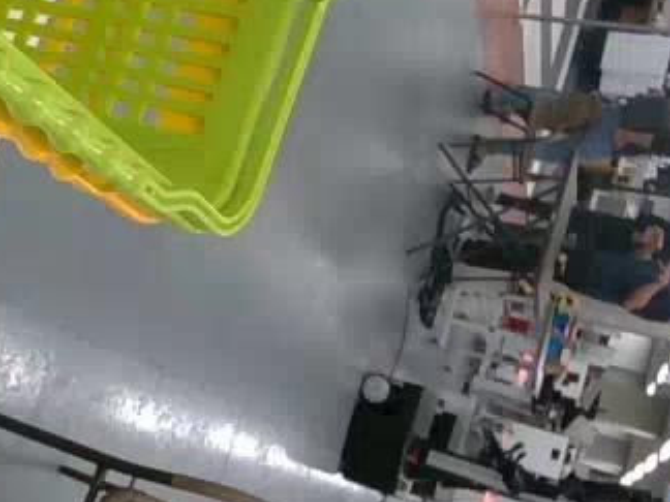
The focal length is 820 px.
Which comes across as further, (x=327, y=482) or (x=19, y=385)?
(x=327, y=482)

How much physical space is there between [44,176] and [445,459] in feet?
10.65

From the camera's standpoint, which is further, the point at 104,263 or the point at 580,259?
the point at 580,259

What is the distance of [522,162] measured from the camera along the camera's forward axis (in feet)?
18.24

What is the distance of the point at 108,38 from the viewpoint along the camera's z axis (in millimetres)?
376

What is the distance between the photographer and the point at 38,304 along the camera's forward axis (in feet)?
5.46

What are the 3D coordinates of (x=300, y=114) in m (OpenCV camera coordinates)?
(-0.124, -0.467, 2.823)

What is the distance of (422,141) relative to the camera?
448.8 cm

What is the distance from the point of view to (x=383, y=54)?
3.57 meters

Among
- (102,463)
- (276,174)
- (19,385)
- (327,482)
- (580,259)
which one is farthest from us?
(580,259)

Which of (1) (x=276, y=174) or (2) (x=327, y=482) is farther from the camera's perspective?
(2) (x=327, y=482)

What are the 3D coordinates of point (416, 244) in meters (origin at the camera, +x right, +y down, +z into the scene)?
(0.453, -0.032, 4.828)

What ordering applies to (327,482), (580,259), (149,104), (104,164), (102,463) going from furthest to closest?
(580,259) > (327,482) > (102,463) > (149,104) > (104,164)

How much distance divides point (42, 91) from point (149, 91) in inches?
6.06

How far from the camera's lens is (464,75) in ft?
16.61

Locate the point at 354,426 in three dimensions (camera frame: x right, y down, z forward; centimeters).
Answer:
(9.3, 92.3, 429.7)

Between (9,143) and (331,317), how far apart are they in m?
2.27

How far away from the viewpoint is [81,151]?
0.24 m

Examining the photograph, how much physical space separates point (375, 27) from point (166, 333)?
1.73 metres

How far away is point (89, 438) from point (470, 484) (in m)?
2.83

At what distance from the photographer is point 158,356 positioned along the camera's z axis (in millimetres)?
2216

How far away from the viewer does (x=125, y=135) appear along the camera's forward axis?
360mm

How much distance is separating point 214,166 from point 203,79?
44 mm
